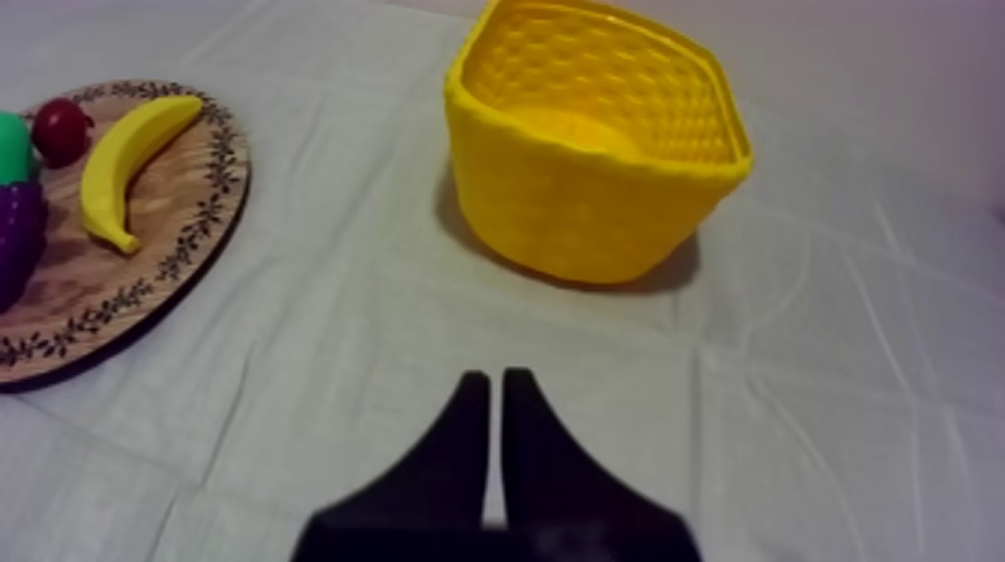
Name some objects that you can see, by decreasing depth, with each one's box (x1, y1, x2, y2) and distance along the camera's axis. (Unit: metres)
yellow basket: [446, 0, 752, 284], 0.465 m
yellow toy banana: [79, 96, 202, 254], 0.328 m
red toy fruit: [31, 99, 94, 167], 0.319 m
round wooden tray: [0, 81, 250, 392], 0.269 m

